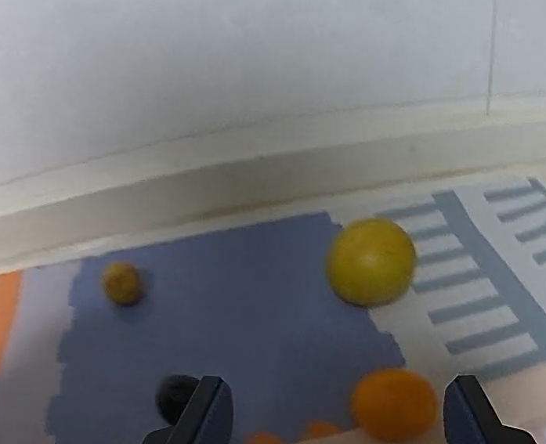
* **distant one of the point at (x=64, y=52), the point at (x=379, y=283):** The point at (x=64, y=52)
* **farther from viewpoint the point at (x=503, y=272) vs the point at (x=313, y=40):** The point at (x=313, y=40)
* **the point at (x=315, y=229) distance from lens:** 34.0 centimetres
